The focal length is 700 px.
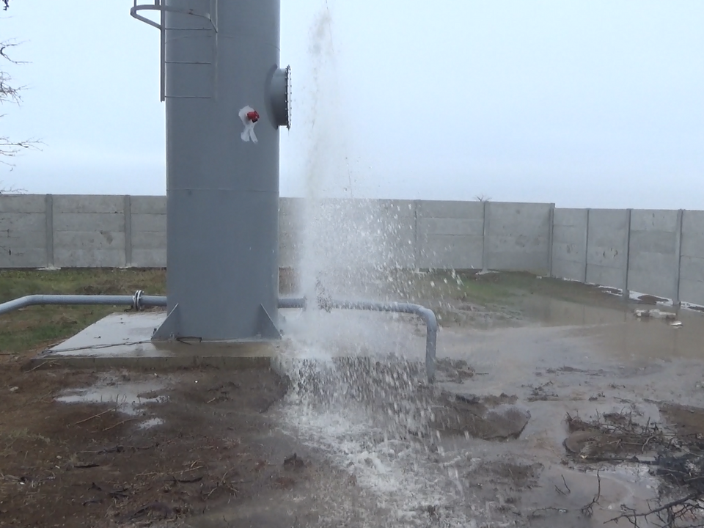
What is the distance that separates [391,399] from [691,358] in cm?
440

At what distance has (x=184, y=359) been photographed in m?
6.30

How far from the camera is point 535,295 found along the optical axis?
1446 centimetres

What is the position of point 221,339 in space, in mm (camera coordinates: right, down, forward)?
(-1296, 746, 6943)

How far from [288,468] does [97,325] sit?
4578 millimetres

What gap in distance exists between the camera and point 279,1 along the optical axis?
23.6 ft

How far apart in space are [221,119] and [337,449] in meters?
3.57

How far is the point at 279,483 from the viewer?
398cm

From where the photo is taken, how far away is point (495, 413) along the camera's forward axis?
5.57 meters

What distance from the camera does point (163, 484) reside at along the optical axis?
3893 millimetres

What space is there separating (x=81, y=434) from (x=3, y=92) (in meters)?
11.7

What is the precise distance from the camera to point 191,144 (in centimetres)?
677

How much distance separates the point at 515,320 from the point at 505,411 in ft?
18.5

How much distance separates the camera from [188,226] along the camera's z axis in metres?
6.84

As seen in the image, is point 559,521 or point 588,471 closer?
point 559,521

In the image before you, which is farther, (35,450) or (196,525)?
(35,450)

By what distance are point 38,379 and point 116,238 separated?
13376 mm

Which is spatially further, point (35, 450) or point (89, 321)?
point (89, 321)

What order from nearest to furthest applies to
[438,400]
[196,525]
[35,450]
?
[196,525] → [35,450] → [438,400]

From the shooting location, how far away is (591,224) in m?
16.6

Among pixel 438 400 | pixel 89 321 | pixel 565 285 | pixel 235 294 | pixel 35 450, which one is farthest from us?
pixel 565 285

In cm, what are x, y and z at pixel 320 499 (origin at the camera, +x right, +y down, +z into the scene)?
(-17, 129, 383)

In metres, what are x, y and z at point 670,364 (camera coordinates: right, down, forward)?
(3.64, 1.15, 7.83)
